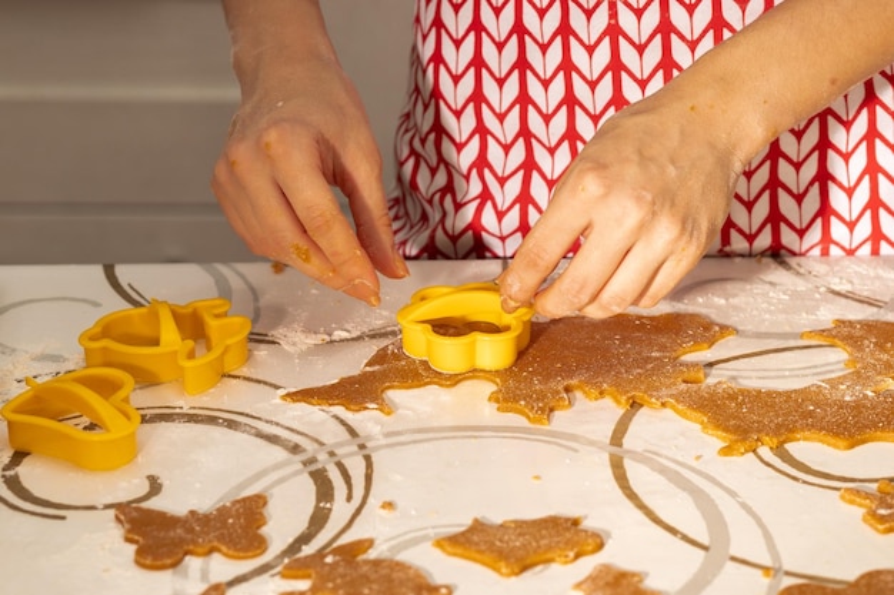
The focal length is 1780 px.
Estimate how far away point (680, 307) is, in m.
0.965
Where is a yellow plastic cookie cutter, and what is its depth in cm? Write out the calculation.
Pixel: (170, 343)
Endpoints: (79, 341), (247, 341)
Span in the image = 247 - 79 = 168 px
Actual span: about 8.5 cm
Depth = focal length * actual span / span in the image = 1780 * 8.5 / 168 = 90.1 cm
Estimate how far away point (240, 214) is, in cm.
94.1
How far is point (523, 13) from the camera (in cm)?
107.7
